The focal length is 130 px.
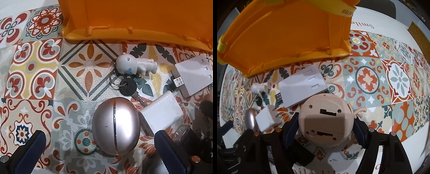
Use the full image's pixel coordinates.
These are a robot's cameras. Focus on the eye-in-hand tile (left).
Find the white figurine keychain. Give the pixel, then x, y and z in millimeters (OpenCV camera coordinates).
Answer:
(136, 66), at (35, -25, 154)

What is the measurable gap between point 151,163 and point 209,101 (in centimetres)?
11.1

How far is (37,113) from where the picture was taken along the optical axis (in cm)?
15.6

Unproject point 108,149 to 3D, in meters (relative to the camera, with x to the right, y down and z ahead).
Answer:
(0.002, 0.064, 0.125)

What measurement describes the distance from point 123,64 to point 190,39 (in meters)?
0.136

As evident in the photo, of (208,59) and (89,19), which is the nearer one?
(89,19)

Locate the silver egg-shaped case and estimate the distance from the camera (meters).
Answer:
(115, 126), 0.127 meters

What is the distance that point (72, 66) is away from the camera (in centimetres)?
17.7

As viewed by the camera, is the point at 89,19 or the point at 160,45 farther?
the point at 160,45

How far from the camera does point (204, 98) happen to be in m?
0.150

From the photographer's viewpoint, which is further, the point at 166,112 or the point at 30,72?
the point at 30,72

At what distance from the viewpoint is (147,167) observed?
125 millimetres

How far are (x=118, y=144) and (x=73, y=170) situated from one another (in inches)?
2.74

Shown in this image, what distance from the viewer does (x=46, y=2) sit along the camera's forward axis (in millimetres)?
227

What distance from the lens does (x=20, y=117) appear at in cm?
15.3

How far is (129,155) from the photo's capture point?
143mm

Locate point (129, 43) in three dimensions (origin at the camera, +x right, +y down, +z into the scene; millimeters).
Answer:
(34, -65, 190)

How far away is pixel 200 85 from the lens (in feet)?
0.510

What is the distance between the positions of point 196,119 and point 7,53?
1.092 ft
